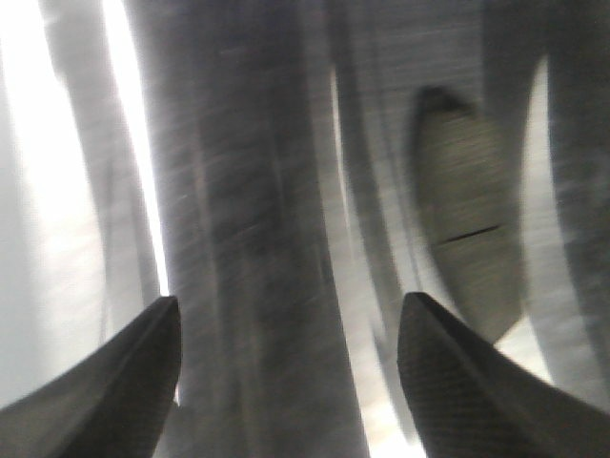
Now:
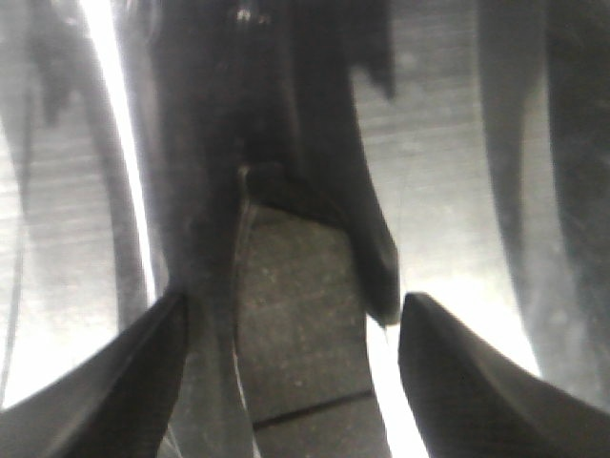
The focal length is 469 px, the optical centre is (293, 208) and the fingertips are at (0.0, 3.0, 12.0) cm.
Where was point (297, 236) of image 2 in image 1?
[462, 119]
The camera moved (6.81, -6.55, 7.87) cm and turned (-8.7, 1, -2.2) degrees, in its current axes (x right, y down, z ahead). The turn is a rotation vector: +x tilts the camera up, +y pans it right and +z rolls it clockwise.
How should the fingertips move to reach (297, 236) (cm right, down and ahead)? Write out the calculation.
Same point in image 1: (462, 119)
Lens distortion: small
Without the rotation = (462, 119) rotated by (8.7, -1, 2.2) degrees = (464, 50)
Shift in y = 50 - 236 = -186 px
Pixels from centre = 50 - 208 = -158 px
Depth = (focal length * move down - pixels from centre * move ahead) / shift = (469 * (-6.55) - (-158) * 7.87) / (-186) = (-3071.95 - (-1243.46)) / (-186) = -1828.49 / (-186) = 9.8 cm
Right of the camera = (x - centre x) * depth / focal length = (297 - 293) * 9.8 / 469 = 0.1 cm
Down from the camera = (y - centre y) * depth / focal length = (236 - 208) * 9.8 / 469 = 0.6 cm
From the fingertips = (right, down, depth) - fingertips = (0.1, 0.6, 9.8) - (0.0, 3.0, 12.0) = (0.1, -2.4, -2.2) cm
Between the fingers? no
